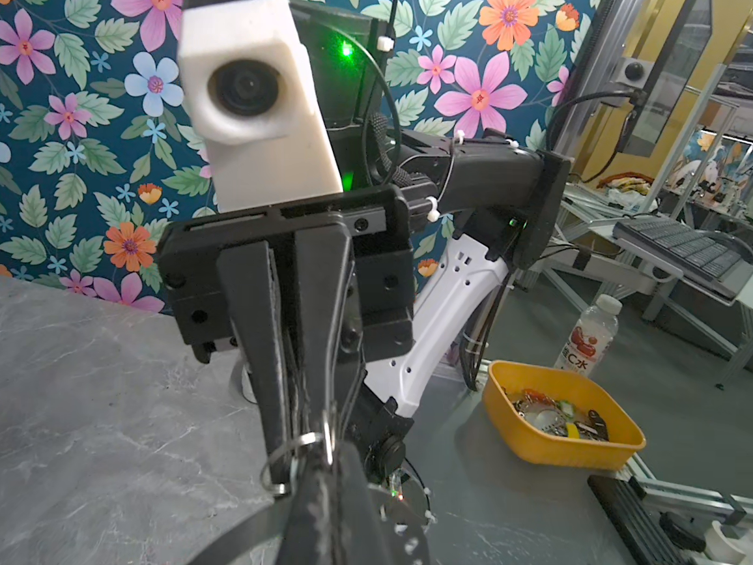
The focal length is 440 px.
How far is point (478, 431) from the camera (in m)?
0.703
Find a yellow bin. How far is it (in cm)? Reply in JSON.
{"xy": [540, 448], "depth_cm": 65.1}
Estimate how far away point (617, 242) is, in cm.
60.1
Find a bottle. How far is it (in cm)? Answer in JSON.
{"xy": [593, 334], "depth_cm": 84.3}
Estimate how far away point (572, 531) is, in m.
0.585
